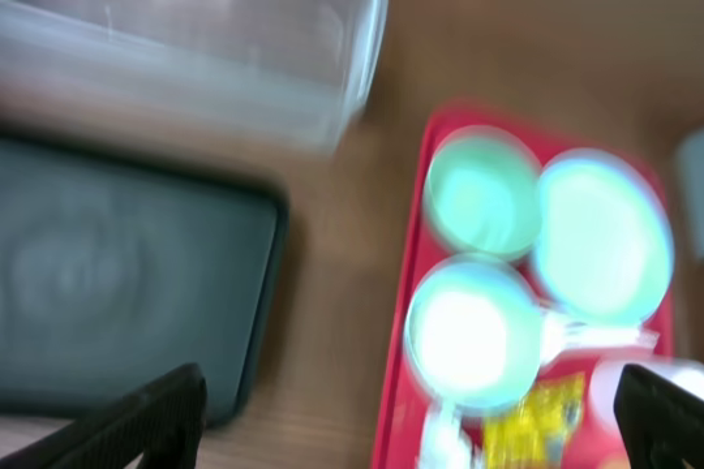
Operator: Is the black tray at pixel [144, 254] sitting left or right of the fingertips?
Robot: left
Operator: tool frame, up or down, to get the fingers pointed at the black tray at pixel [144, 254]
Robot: down
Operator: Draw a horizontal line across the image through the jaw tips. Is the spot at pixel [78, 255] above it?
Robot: yes
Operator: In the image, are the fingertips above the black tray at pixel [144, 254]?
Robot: no
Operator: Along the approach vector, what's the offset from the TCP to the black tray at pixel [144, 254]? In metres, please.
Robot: 0.201
